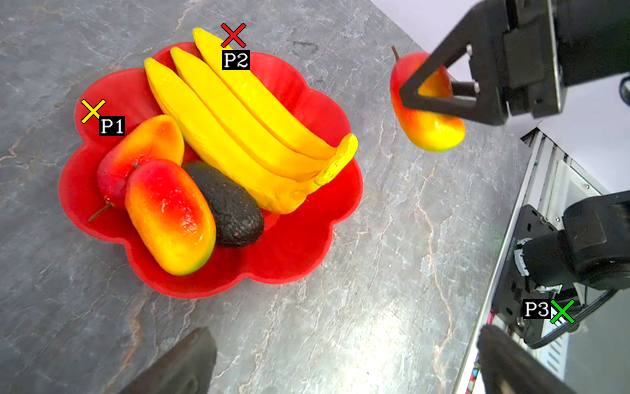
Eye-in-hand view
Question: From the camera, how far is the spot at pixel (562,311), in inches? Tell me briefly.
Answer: Looks like 13.6 in.

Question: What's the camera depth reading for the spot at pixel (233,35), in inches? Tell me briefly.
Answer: Close to 15.2 in.

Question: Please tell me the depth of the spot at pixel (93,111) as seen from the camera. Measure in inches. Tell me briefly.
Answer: Looks like 9.5 in.

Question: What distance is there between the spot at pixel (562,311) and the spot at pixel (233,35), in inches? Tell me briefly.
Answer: The distance is about 23.4 in.

